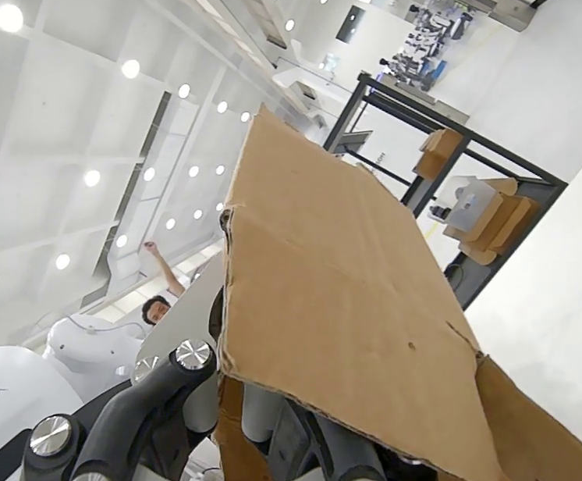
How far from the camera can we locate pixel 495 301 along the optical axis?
0.581 meters

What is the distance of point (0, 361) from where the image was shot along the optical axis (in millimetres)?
341

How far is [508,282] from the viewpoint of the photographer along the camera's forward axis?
0.575 m

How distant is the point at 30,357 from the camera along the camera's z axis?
376 mm

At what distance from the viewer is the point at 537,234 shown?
0.578 metres

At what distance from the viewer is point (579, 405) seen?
0.349 metres

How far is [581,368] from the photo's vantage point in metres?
0.371

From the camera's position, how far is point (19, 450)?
0.293 meters
